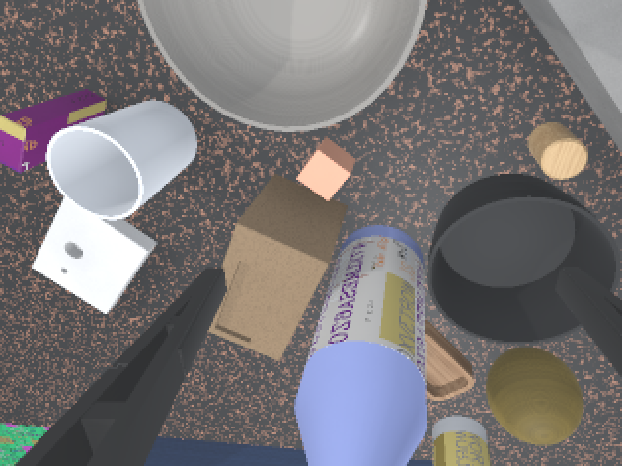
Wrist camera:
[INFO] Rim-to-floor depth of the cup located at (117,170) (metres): 0.066
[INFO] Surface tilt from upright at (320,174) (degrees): 90
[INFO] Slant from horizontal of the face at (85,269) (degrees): 0
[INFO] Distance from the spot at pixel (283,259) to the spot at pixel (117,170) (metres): 0.138
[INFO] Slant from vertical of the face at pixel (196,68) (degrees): 21
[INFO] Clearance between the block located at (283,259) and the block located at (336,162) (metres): 0.011
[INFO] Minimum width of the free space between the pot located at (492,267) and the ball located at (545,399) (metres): 0.035
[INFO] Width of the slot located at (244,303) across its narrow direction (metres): 0.025
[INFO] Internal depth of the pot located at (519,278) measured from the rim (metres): 0.047
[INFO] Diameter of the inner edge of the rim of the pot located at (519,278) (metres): 0.104
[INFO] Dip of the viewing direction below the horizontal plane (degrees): 55
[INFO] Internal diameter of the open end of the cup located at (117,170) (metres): 0.054
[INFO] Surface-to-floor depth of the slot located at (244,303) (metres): 0.004
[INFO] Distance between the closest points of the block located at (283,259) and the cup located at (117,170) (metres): 0.056
